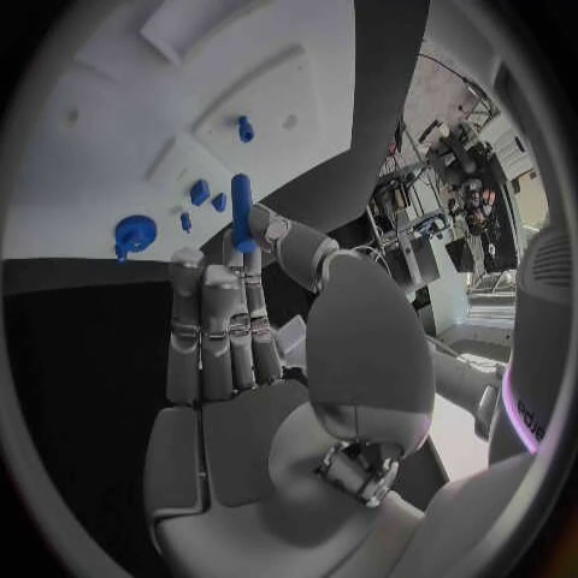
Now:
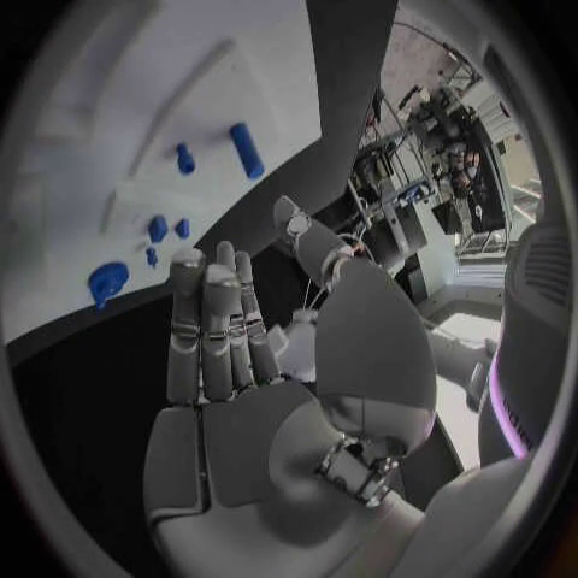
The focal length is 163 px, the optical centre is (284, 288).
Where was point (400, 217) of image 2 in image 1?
[414, 248]
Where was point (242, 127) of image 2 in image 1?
[294, 119]
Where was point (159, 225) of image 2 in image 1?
[203, 188]
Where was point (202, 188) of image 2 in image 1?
[247, 167]
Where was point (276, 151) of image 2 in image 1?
[313, 151]
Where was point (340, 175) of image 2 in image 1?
[361, 193]
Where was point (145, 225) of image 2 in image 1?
[187, 187]
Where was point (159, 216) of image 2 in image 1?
[204, 181]
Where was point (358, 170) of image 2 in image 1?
[376, 197]
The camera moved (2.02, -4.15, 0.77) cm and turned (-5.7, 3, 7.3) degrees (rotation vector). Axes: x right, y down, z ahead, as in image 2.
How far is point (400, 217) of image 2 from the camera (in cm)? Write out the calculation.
Same point in image 1: (414, 248)
Lens distortion: too large to triangulate
Depth ≈ 104.6 cm
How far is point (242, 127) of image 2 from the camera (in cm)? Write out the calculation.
Same point in image 1: (294, 119)
Lens distortion: too large to triangulate
Depth ≈ 10.9 cm
